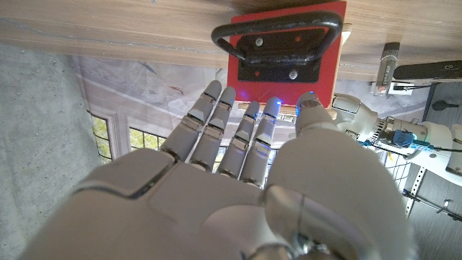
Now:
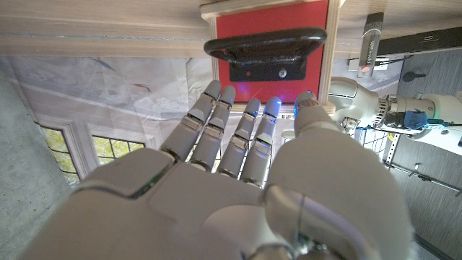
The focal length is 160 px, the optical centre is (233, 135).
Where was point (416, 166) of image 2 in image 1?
[445, 203]
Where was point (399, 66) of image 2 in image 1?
[425, 92]
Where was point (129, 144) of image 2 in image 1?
[158, 138]
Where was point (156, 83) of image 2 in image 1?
[189, 87]
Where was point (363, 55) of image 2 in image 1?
[380, 76]
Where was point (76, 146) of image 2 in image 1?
[115, 135]
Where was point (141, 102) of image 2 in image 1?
[174, 102]
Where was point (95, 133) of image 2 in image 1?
[132, 125]
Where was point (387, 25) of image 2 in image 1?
[404, 53]
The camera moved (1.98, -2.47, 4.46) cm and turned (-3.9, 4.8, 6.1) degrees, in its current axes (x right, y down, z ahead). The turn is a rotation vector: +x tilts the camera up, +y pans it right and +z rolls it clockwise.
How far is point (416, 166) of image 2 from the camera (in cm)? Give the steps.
Same point in image 1: (445, 203)
Lens distortion: small, but non-square pixels can throw off triangulation
Depth ≈ 158.7 cm
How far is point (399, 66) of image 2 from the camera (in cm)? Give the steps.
Same point in image 1: (425, 92)
Lens distortion: small, but non-square pixels can throw off triangulation
Depth ≈ 78.3 cm
